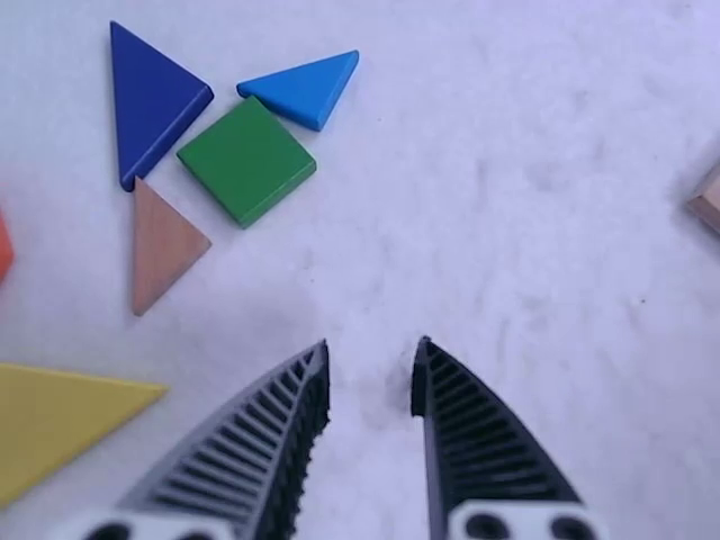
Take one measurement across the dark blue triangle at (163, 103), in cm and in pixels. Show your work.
True span ≈ 3.5 cm
Edge pixels: (114, 106), (211, 101)
Span in the image = √((211 − 114)² + (106 − 101)²) = 97 px
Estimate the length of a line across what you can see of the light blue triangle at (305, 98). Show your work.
True span ≈ 2.6 cm
Edge pixels: (296, 66), (314, 129)
Span in the image = √((314 − 296)² + (129 − 66)²) = 66 px
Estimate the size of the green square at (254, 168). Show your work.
True span ≈ 3.7 cm
Edge pixels: (215, 123), (281, 198)
Span in the image = √((281 − 215)² + (198 − 123)²) = 100 px
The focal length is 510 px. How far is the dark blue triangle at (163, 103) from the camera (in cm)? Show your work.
Depth = focal length × true span / span in the image = 510 × 3.5 / 97 = 18.4 cm
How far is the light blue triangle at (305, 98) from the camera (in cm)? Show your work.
Depth = focal length × true span / span in the image = 510 × 2.6 / 66 = 20.1 cm
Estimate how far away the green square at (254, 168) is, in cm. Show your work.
Depth = focal length × true span / span in the image = 510 × 3.7 / 100 = 18.9 cm
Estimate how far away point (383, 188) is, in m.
0.189
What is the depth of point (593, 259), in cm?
18.4
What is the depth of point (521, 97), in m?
0.198
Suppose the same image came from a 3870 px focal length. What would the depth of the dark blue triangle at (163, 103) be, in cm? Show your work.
Depth = focal length × true span / span in the image = 3870 × 3.5 / 97 = 139.6 cm
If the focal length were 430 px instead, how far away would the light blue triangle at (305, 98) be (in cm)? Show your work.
Depth = focal length × true span / span in the image = 430 × 2.6 / 66 = 16.9 cm
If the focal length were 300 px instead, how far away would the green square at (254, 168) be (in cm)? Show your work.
Depth = focal length × true span / span in the image = 300 × 3.7 / 100 = 11.1 cm
